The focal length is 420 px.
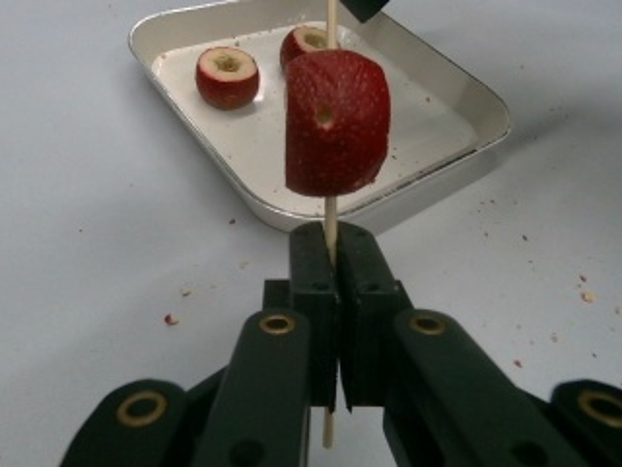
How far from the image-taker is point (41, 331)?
0.122 metres

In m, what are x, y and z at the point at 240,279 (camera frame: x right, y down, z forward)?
(-0.025, 0.016, 0.147)

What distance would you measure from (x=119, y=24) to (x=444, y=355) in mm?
249

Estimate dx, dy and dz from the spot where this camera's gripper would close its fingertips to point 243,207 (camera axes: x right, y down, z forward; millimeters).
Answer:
(-29, -18, 53)

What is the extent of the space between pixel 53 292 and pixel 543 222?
0.658 ft

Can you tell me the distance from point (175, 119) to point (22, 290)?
9.9cm

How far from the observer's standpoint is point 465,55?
284 millimetres

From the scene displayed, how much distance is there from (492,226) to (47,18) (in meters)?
0.252

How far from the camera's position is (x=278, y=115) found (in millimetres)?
201

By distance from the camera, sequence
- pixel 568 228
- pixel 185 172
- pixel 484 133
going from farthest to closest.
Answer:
pixel 484 133, pixel 568 228, pixel 185 172

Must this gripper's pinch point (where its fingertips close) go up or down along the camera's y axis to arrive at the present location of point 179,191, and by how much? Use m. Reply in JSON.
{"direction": "up", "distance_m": 0.024}

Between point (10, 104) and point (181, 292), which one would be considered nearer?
point (181, 292)

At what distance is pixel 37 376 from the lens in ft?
0.376

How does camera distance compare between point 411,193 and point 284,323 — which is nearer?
point 284,323

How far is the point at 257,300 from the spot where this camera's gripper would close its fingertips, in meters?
0.039

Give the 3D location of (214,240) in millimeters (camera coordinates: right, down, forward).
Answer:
(-36, 3, 155)

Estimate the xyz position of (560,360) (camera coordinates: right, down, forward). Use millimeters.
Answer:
(88, 45, 154)

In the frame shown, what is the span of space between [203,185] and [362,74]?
0.348 feet

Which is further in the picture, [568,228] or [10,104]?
[568,228]

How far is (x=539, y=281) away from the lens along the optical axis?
0.175 metres

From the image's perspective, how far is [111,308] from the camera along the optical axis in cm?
13.1

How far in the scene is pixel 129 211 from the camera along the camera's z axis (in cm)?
15.5

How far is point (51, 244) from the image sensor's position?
14.0 cm

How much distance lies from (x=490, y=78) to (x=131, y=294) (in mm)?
248

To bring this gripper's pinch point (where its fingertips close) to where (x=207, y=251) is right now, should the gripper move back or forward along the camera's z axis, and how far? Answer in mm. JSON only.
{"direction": "forward", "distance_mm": 37}

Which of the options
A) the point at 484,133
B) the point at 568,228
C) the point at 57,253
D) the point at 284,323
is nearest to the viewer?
the point at 284,323

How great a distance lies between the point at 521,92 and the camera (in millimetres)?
268
